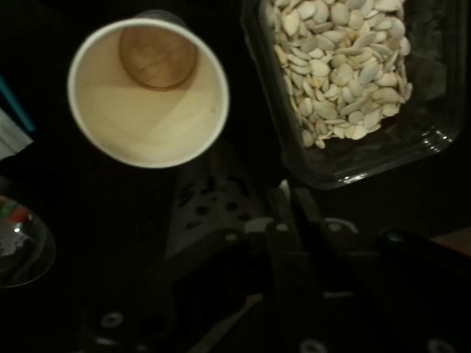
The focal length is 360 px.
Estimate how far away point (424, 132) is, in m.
0.307
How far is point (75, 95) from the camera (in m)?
0.197
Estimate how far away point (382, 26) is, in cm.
27.3
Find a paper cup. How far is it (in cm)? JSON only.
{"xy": [152, 128], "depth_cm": 25.7}
